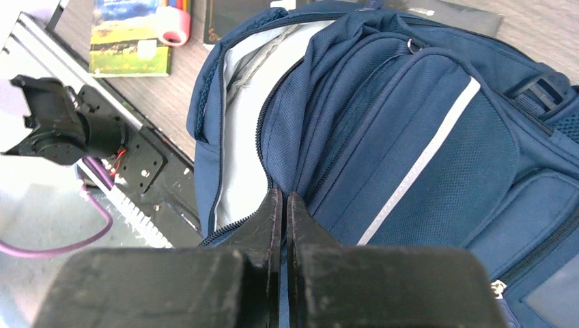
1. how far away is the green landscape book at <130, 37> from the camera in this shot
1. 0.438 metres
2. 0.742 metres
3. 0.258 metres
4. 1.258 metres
1. 0.438 metres
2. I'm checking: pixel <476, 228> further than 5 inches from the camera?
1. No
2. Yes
2. Yes
